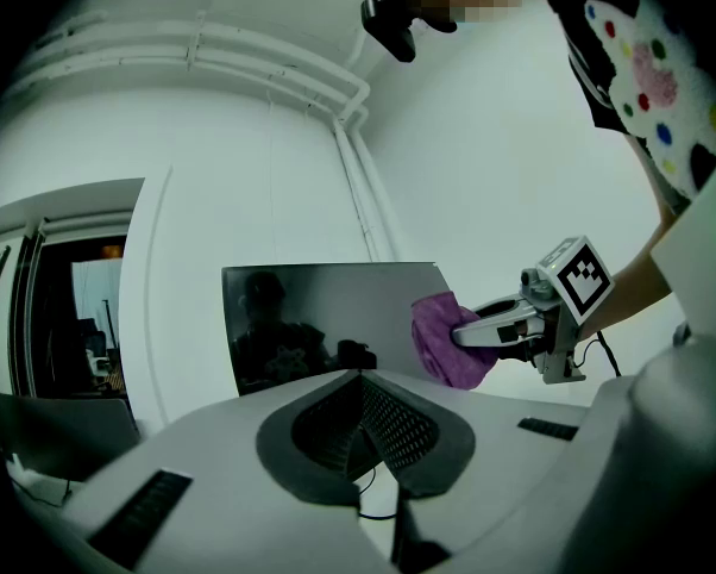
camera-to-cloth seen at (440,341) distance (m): 0.21
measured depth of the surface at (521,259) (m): 0.73
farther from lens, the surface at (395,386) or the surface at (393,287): surface at (393,287)
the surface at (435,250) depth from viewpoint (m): 1.06
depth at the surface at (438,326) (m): 0.22
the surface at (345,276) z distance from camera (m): 0.38
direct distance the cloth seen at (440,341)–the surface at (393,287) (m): 0.24
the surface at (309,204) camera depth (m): 0.88
